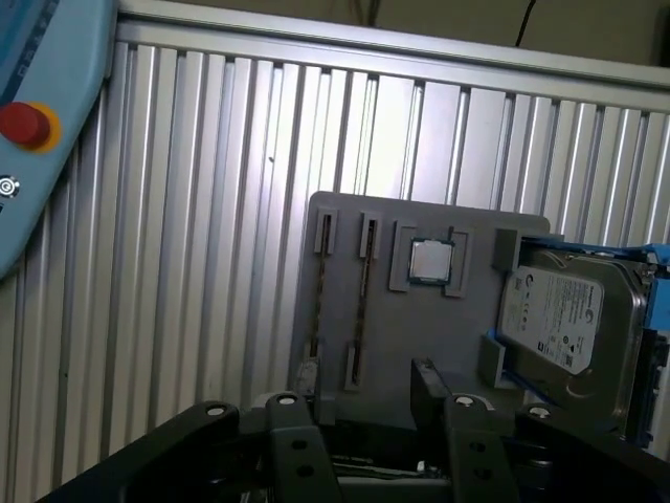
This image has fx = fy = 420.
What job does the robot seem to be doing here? Handling computer parts
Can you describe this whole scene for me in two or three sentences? A grey holder plate sits on a ribbed metal work surface, carrying a square chip, two thin upright boards in slots and a hard drive in a blue bracket. Black gripper fingers reach in from the bottom of the view. At the upper left is part of a light blue control box with a red button on a yellow base.
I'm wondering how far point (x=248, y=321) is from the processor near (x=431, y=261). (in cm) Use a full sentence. In the real scene, the processor near (x=431, y=261) and point (x=248, y=321) are separated by 16.4 cm, point to point.
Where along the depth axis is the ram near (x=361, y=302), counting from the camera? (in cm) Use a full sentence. The depth of the ram near (x=361, y=302) is 34.9 cm.
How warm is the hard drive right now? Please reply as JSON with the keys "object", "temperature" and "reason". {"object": "hard drive", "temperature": null, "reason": "I can't tell its temperature from a photo"}
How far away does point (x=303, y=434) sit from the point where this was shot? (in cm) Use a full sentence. Point (x=303, y=434) sits 9.3 cm from the camera.
